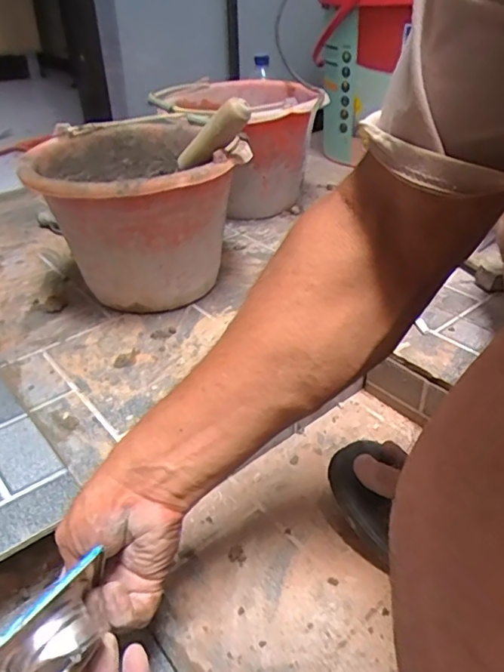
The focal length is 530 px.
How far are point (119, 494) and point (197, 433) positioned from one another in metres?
0.07

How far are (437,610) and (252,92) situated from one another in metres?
1.11

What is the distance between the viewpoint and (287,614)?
1.549 ft

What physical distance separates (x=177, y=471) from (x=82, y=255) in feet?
1.34

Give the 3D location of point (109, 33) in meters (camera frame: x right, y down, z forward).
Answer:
(-0.319, -0.677, 1.194)

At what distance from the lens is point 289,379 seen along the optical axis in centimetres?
36.2

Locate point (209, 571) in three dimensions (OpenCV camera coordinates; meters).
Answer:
(-0.040, 0.220, 0.499)

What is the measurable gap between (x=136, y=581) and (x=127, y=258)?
39.1cm

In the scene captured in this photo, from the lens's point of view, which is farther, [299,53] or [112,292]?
[299,53]

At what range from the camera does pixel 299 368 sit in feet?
1.18

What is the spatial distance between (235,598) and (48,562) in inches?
6.99

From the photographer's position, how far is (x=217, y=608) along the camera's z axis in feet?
1.56

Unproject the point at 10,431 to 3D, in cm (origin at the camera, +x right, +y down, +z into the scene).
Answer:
(-25.0, 9.9, 55.2)

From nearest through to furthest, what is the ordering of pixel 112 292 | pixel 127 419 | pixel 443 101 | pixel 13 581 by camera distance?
1. pixel 443 101
2. pixel 13 581
3. pixel 127 419
4. pixel 112 292

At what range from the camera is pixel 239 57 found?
1.31 metres

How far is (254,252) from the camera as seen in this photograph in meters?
0.88

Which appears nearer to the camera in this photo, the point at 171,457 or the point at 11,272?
the point at 171,457

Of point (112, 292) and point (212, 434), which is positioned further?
point (112, 292)

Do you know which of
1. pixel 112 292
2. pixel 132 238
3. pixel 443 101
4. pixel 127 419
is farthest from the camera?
pixel 112 292

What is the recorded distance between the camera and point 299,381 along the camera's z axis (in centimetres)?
36.3

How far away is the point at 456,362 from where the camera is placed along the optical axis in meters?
0.63

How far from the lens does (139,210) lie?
0.61 meters

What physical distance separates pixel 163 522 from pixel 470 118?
12.64 inches
